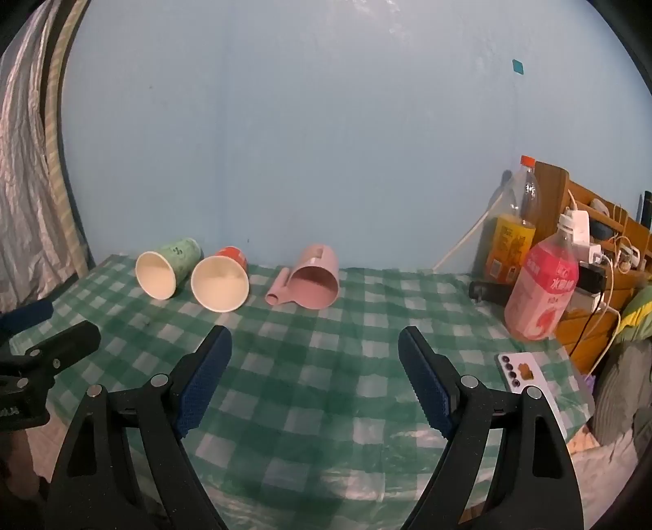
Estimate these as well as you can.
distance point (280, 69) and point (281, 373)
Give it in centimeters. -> 46.0 centimetres
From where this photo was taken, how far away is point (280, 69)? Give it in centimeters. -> 32.9 centimetres
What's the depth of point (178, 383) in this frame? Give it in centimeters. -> 6.6 centimetres
